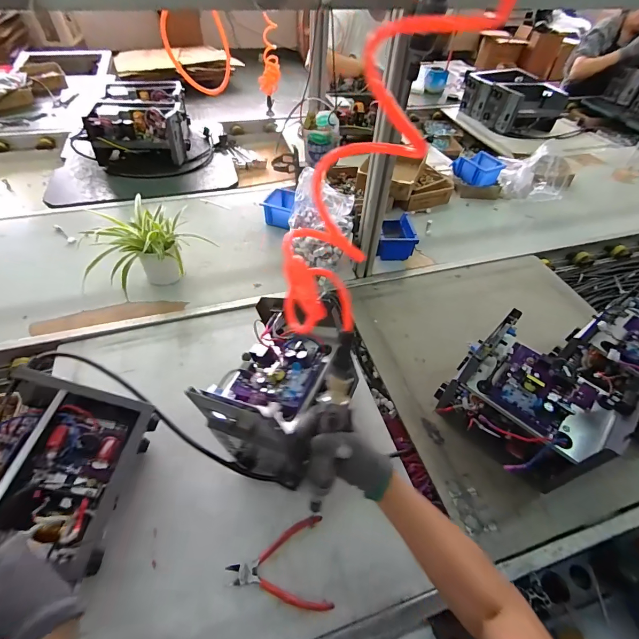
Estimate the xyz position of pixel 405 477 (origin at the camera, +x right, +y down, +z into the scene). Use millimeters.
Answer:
(145, 268, 585)

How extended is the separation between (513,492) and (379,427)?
0.23m

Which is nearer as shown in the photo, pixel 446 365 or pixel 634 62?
pixel 446 365

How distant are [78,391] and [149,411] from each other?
95 millimetres

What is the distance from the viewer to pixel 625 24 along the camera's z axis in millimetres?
1882

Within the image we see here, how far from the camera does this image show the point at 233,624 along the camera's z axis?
0.46 metres

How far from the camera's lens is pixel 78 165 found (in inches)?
48.29

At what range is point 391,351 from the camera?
76.1 centimetres

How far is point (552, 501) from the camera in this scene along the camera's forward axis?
0.56m

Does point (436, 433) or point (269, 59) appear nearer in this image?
point (436, 433)

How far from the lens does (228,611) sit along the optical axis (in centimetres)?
47.1

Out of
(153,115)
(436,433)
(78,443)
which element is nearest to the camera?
(78,443)

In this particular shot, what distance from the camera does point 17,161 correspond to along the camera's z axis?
4.691 ft

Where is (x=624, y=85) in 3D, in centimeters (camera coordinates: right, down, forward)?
(162.9, -125.0, 184.2)

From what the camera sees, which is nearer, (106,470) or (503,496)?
(106,470)

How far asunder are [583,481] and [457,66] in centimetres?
256.9

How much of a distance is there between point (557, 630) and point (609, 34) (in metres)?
2.64

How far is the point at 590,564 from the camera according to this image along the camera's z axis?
517mm

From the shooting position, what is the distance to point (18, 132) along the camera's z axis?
1436mm

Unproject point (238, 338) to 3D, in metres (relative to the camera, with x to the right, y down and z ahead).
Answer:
(-0.176, 0.041, 0.751)

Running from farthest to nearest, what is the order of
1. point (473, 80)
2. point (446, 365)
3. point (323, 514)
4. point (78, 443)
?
point (473, 80) → point (446, 365) → point (323, 514) → point (78, 443)

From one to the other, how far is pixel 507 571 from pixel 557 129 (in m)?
1.88

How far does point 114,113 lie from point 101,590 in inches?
52.23
